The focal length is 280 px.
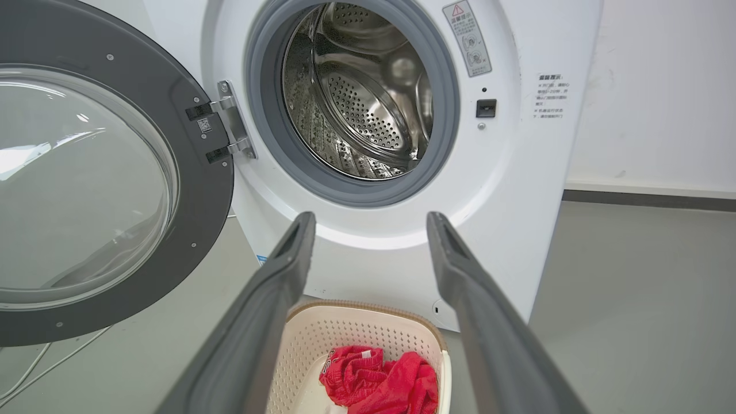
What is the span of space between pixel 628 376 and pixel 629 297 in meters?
0.201

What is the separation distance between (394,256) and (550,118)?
32.6cm

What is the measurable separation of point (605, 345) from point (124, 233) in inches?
34.82

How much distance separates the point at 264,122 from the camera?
0.498m

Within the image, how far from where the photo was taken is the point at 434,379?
1.560ft

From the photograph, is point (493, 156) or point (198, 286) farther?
point (198, 286)

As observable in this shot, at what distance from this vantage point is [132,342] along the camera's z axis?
0.732 metres

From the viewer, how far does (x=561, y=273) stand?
704 mm

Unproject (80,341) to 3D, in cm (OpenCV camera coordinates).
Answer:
(-78.6, 37.8, 74.8)

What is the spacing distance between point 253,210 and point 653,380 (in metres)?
0.827

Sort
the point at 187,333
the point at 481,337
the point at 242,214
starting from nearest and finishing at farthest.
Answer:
the point at 481,337
the point at 242,214
the point at 187,333

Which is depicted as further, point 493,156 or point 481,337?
point 493,156

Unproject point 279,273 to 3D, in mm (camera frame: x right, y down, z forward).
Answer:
(-25, 20, 84)

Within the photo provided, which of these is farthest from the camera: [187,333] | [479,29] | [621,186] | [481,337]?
[621,186]

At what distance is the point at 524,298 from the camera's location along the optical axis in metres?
0.471

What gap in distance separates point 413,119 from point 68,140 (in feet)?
2.219

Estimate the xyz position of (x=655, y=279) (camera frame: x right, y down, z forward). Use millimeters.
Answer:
(685, 177, 638)

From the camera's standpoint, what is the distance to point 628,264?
691mm

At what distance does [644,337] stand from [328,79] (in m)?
0.938

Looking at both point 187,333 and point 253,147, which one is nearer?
point 253,147

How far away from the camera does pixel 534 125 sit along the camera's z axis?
321 millimetres

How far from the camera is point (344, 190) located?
1.721 feet

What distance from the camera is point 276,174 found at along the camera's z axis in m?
0.554
